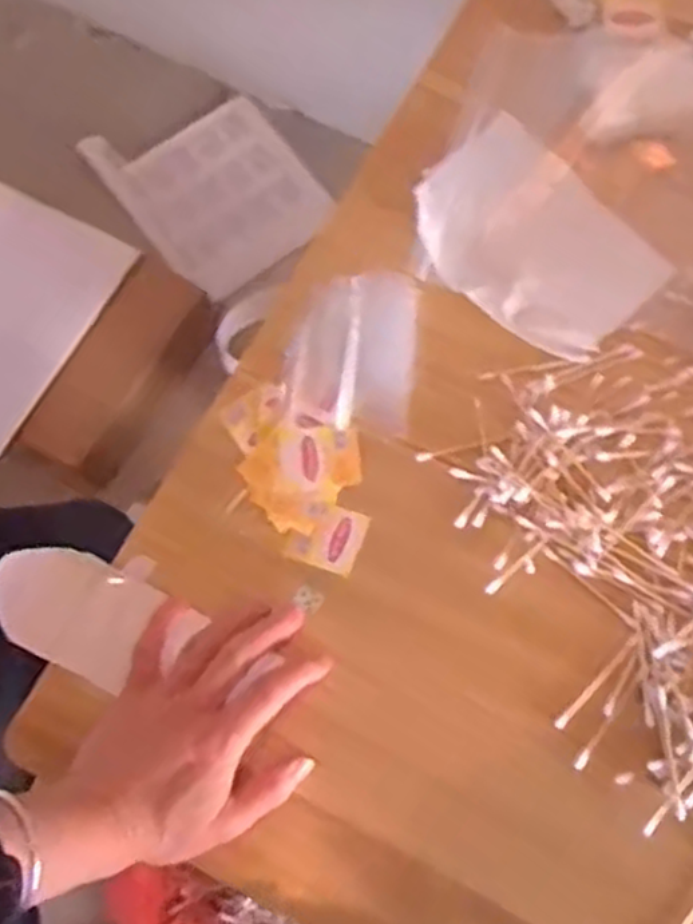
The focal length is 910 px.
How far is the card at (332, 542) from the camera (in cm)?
58.0
